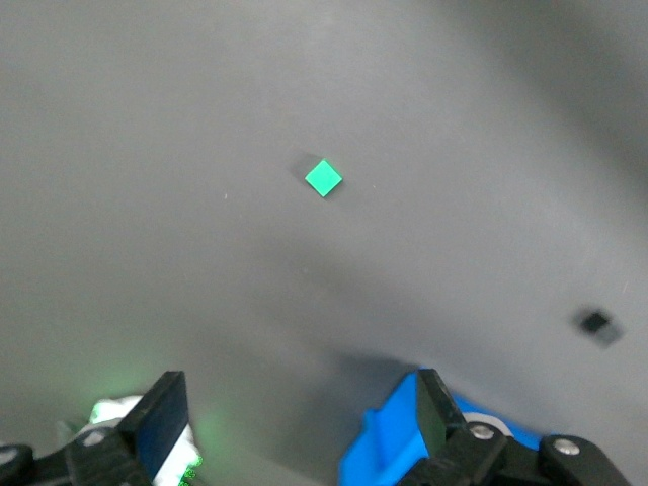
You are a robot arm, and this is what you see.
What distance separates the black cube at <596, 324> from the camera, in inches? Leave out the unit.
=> 24.1
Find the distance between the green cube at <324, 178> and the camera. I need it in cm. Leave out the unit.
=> 54.7
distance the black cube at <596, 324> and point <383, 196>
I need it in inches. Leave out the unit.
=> 15.7
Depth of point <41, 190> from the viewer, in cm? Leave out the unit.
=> 56.9
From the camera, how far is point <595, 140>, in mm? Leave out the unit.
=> 528
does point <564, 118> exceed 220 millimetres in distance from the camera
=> yes
